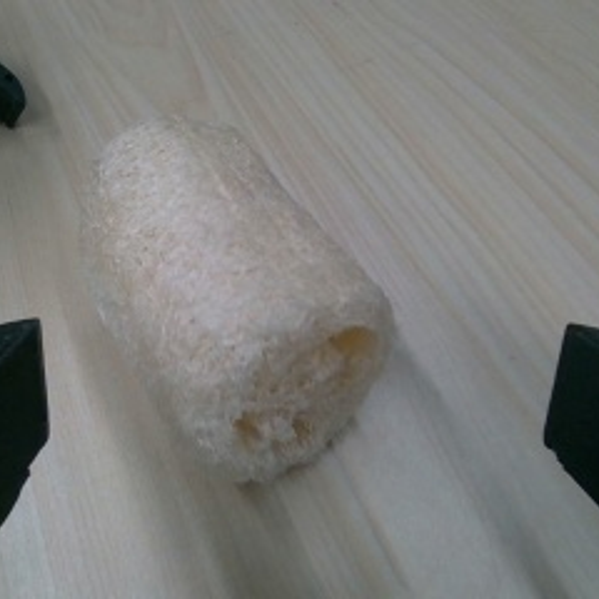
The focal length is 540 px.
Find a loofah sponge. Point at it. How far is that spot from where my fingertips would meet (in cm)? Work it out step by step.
Where the fingertips would meet: pixel (284, 330), depth ≈ 11.2 cm
Loofah sponge: pixel (248, 315), depth ≈ 11.4 cm
Ahead = object depth − fingertip depth = 11.4 − 11.2 = 0.2 cm
Right of the fingertips ≈ -0.7 cm
Down from the fingertips ≈ -0.3 cm
Total distance = √(ahead² + right² + down²) = √(0.2² + (-0.7)² + (-0.3)²) = 0.8 cm
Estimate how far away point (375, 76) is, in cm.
24.7
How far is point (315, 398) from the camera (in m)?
0.137
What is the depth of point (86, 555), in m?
0.147
